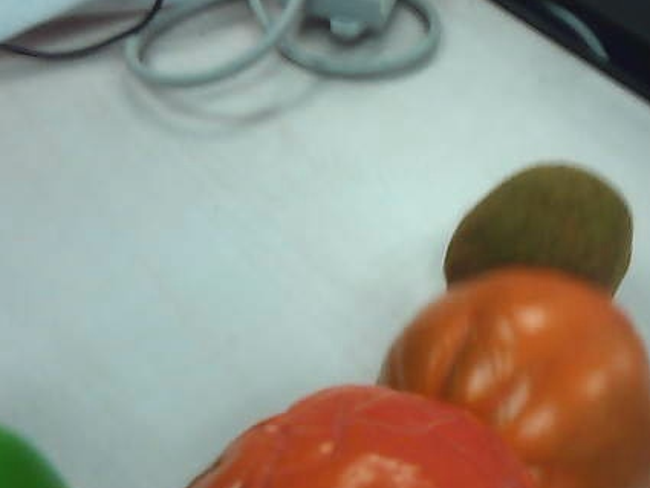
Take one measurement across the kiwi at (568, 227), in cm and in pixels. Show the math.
Physical size ≈ 5.9 cm
Opposite edges: (460, 222), (633, 231)
Apparent size = √((633 − 460)² + (231 − 222)²) = 173 px
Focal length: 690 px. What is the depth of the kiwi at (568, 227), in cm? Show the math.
Distance = focal length × physical size ÷ apparent size = 690 × 5.9 ÷ 173 = 23.5 cm
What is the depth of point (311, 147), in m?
0.311
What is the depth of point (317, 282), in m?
0.263
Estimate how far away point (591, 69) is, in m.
0.363
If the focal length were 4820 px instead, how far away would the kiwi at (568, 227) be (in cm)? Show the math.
Distance = focal length × physical size ÷ apparent size = 4820 × 5.9 ÷ 173 = 164.4 cm
